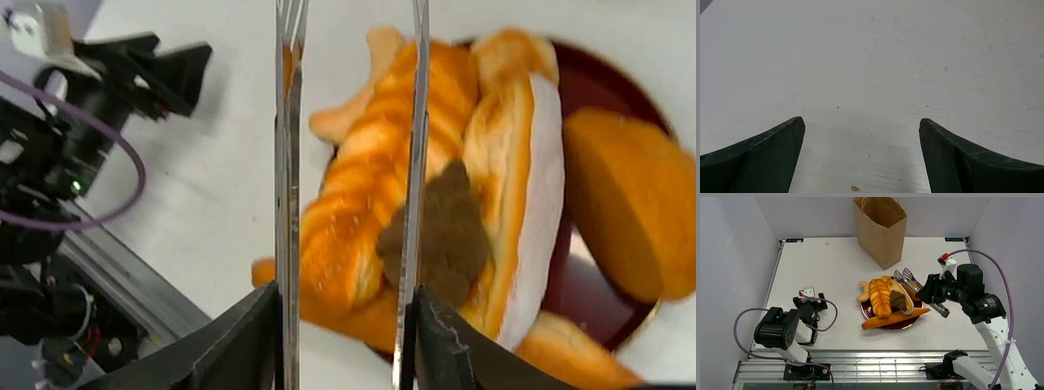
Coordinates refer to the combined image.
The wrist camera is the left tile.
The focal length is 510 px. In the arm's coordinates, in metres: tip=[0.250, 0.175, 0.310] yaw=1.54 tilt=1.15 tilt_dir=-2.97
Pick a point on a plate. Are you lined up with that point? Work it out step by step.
Plate: pixel (601, 75)
Going straight down, the gripper lands at: (512, 330)
Gap right in the picture ≈ 0.085 m
Gap up in the picture ≈ 0.200 m
Picture right, in the arm's axes = (cos(yaw), sin(yaw)) = (cos(1.54), sin(1.54)) = (0.031, 1.000)
Picture up, in the arm's axes = (-sin(yaw), cos(yaw)) = (-1.000, 0.031)
Move = gap right · picture right + gap up · picture up = 0.085 · (0.031, 1.000) + 0.200 · (-1.000, 0.031) = (-0.197, 0.091) m
Target = tip + move = (0.250, 0.175) + (-0.197, 0.091) = (0.053, 0.266) m
Length of the move = √((-0.197)² + 0.091²) = 0.217 m
Lined up (within 0.02 m)? 0.217 ≥ 0.02, so no
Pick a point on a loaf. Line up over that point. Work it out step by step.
Loaf: pixel (357, 191)
Going straight down, the gripper lands at: (512, 330)
Gap right in the picture ≈ -0.091 m
Gap up in the picture ≈ 0.099 m
Picture right, in the arm's axes = (cos(yaw), sin(yaw)) = (cos(1.54), sin(1.54)) = (0.031, 1.000)
Picture up, in the arm's axes = (-sin(yaw), cos(yaw)) = (-1.000, 0.031)
Move = gap right · picture right + gap up · picture up = -0.091 · (0.031, 1.000) + 0.099 · (-1.000, 0.031) = (-0.102, -0.088) m
Target = tip + move = (0.250, 0.175) + (-0.102, -0.088) = (0.148, 0.087) m
Length of the move = √((-0.102)² + (-0.088)²) = 0.135 m
Lined up before moving (within 0.02 m)? 0.135 ≥ 0.02, so no
